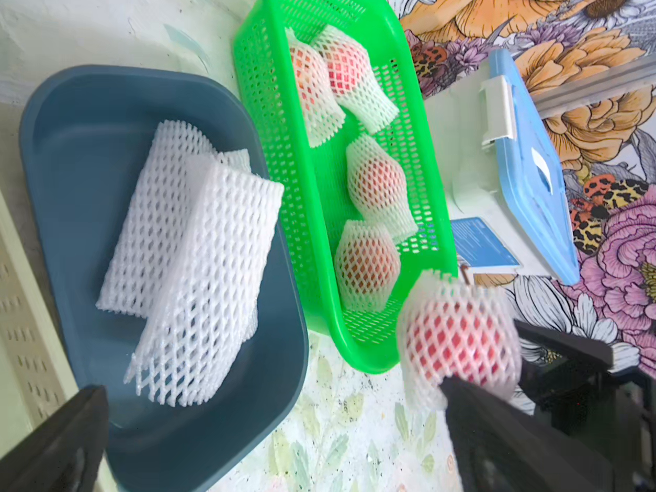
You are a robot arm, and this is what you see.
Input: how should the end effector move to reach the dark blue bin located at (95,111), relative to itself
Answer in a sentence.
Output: That's 5.1 inches to the left, 1.3 inches up and 7.3 inches forward.
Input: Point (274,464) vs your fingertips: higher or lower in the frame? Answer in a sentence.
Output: In the frame, point (274,464) appears lower than the fingertips.
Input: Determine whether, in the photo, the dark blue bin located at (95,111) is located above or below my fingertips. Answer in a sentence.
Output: The dark blue bin located at (95,111) appears above the fingertips in the photo.
